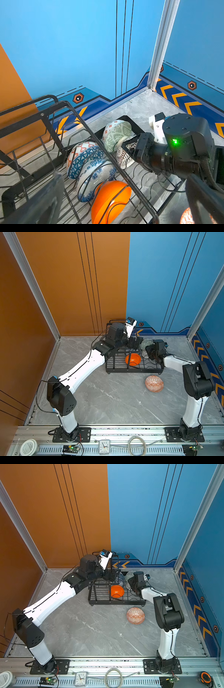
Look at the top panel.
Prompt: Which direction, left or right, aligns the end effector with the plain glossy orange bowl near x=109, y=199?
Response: Left.

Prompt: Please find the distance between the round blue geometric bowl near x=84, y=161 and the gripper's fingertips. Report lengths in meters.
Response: The round blue geometric bowl near x=84, y=161 is 0.272 m away.

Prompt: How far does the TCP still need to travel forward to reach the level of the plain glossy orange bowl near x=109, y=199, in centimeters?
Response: 10.4 cm.

